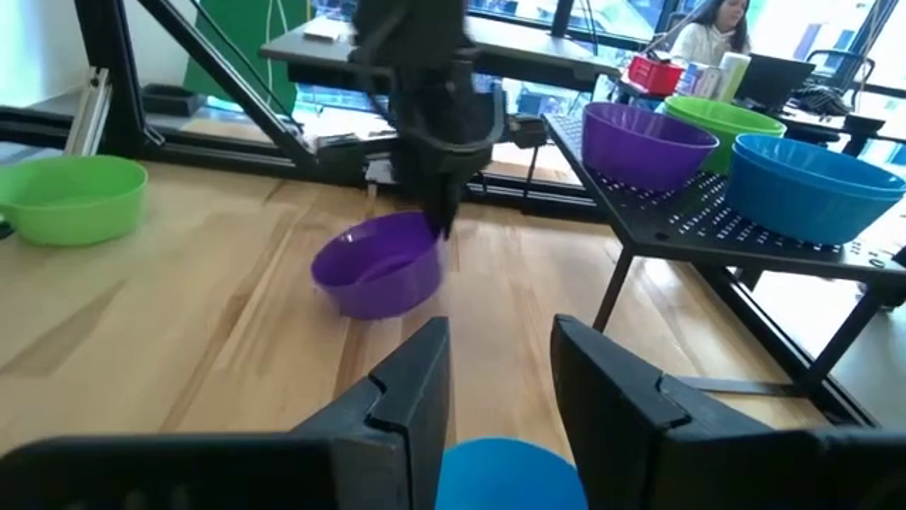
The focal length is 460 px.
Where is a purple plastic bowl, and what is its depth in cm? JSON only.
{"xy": [646, 149], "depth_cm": 36.6}
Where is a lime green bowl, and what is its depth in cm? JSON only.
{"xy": [61, 191], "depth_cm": 46.2}
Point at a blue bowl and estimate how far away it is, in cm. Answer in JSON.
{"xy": [816, 214], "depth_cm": 32.9}
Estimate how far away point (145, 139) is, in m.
0.575
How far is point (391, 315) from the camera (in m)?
0.387
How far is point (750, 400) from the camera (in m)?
0.390
